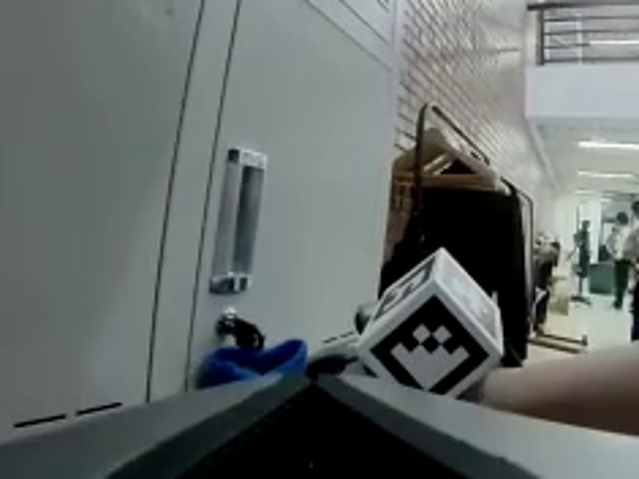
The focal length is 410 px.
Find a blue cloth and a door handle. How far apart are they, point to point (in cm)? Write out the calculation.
Blue cloth: pixel (227, 366), depth ≈ 26.9 cm
Door handle: pixel (243, 167), depth ≈ 30.0 cm
Difference across the image ≈ 13.9 cm
Depth difference = 30.0 − 26.9 = 3.1 cm
Straight-line distance = √(difference across the image² + depth difference²) = √(13.9² + 3.1²) = 14.2 cm
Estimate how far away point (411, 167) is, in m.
1.236
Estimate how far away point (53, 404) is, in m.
0.184
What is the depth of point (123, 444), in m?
0.068
